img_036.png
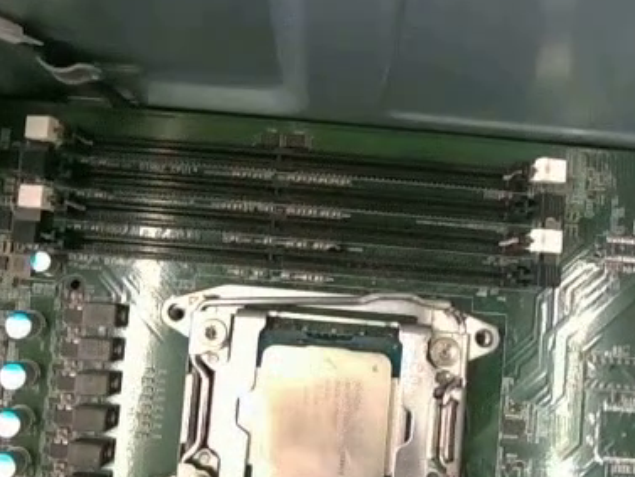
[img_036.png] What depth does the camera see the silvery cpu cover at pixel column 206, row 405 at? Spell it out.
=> twenty centimetres
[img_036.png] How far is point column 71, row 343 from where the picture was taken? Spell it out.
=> twenty centimetres
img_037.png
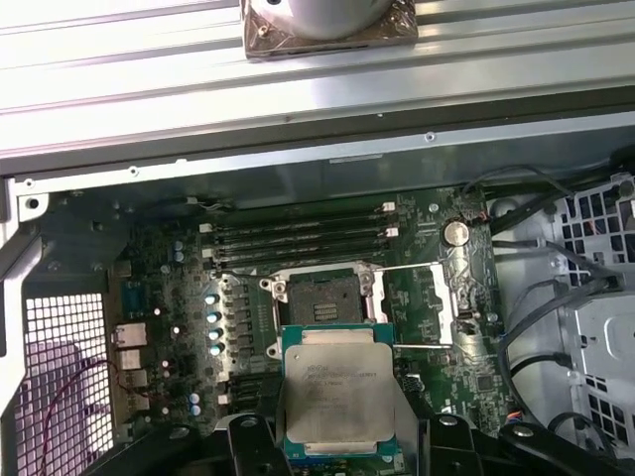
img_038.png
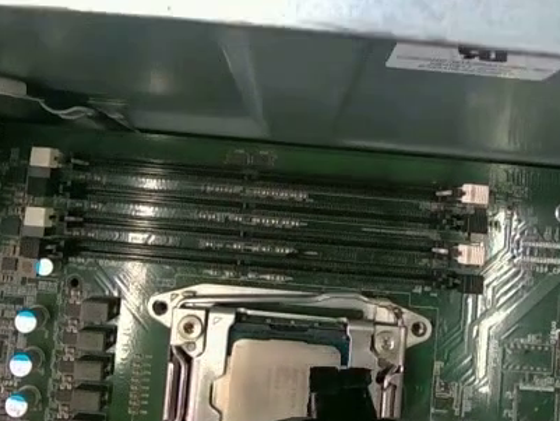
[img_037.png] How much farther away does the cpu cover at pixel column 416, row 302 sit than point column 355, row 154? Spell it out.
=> fourteen centimetres
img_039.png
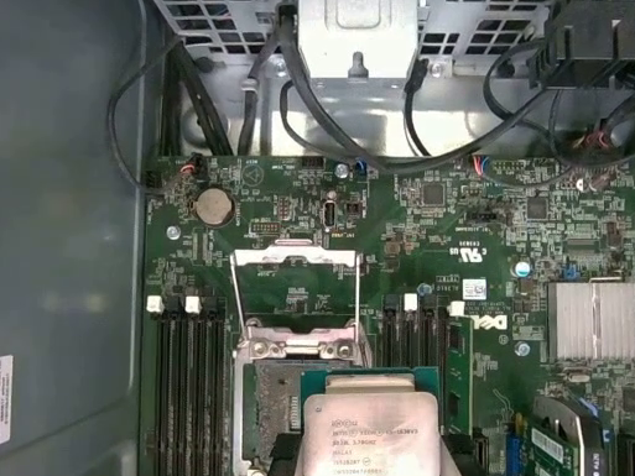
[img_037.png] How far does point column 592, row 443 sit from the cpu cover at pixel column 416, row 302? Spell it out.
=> eighteen centimetres
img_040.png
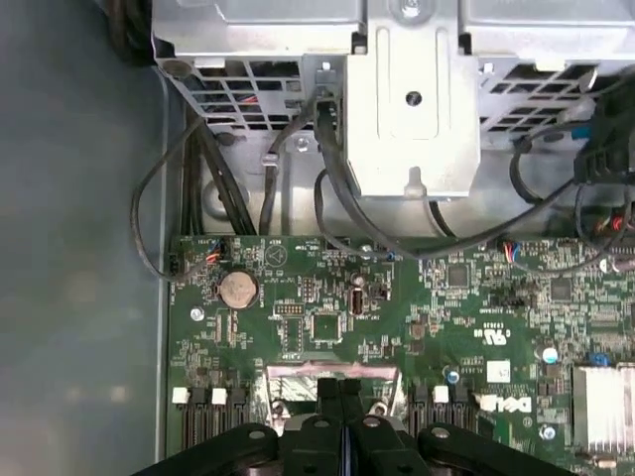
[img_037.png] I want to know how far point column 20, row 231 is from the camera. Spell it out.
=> nineteen centimetres
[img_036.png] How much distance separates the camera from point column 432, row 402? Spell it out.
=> nineteen centimetres
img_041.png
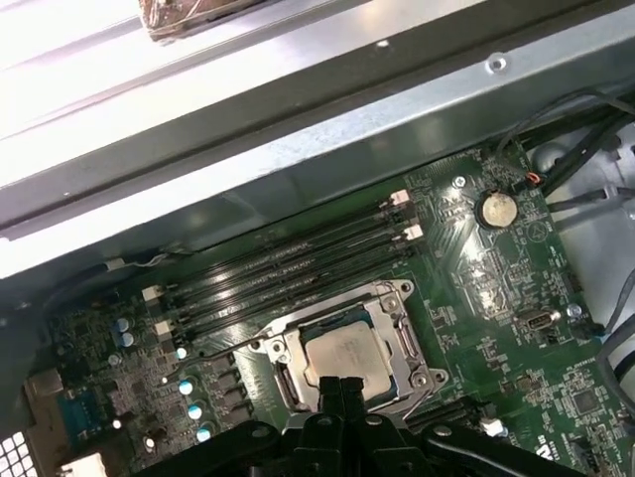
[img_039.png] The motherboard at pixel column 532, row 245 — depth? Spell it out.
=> twenty-seven centimetres
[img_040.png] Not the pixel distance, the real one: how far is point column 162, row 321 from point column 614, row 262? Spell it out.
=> twenty-six centimetres
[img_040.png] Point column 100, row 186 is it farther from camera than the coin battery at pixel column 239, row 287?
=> nope
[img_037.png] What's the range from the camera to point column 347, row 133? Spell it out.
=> eighteen centimetres
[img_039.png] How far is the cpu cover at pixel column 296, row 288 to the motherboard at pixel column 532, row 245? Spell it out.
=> thirteen centimetres
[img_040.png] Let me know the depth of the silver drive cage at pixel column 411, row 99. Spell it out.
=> fourteen centimetres
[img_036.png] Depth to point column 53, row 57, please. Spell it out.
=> nineteen centimetres
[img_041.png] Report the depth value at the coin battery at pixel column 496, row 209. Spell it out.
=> twenty-three centimetres
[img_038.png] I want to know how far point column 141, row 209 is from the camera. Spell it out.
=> twenty centimetres
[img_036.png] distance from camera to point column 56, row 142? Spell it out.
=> twenty centimetres
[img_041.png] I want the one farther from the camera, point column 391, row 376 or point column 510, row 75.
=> point column 391, row 376
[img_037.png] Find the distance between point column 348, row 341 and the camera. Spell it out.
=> sixteen centimetres
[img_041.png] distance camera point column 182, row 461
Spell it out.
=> ten centimetres
